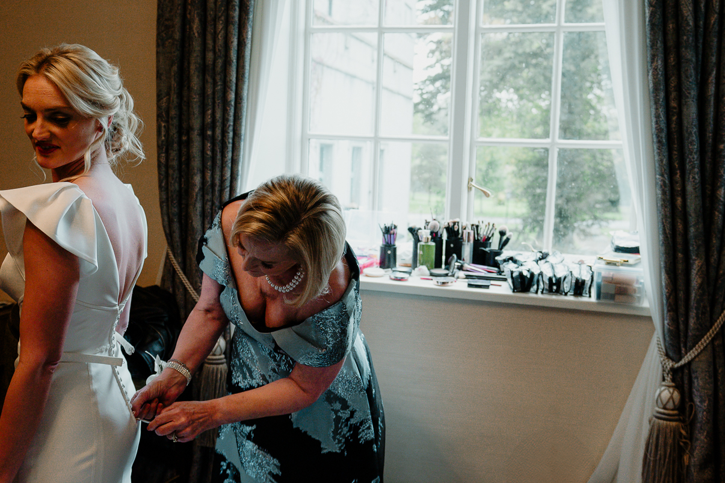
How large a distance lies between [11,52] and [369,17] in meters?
1.52

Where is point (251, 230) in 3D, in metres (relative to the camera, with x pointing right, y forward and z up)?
(-0.22, 1.34, 0.02)

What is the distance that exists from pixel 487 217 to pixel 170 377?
1.46m

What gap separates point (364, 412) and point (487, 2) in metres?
1.69

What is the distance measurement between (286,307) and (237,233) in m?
0.22

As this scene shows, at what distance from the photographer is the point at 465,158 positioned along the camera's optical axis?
2.58 m

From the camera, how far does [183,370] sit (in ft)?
5.33

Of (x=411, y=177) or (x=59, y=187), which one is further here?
(x=411, y=177)

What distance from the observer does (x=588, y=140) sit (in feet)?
7.99

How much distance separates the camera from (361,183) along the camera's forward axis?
2.74 m

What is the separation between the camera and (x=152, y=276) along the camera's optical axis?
8.76ft

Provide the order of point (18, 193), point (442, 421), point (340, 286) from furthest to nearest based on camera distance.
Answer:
point (442, 421) → point (340, 286) → point (18, 193)

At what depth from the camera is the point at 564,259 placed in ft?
7.85

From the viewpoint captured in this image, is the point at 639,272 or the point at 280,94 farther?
the point at 280,94

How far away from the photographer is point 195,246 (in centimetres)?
239

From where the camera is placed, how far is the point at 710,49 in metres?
1.84

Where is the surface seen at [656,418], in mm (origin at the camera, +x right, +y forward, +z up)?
(887, 1971, -530)

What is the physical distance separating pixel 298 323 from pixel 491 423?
1083 mm

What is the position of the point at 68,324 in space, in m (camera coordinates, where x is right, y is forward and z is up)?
(-0.58, 1.32, -0.16)

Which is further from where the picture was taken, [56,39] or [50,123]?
[56,39]

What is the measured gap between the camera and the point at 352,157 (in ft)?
9.01

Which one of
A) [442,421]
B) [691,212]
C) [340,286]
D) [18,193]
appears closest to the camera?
[18,193]

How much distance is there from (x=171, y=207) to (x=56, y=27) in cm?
98
